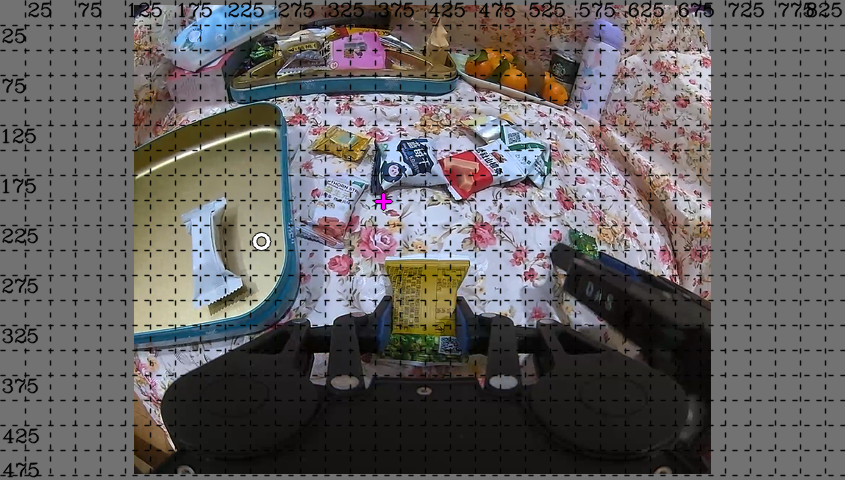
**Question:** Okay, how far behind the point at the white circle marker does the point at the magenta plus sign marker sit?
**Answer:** 37 millimeters

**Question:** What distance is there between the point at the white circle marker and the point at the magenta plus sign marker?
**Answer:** 99 millimeters

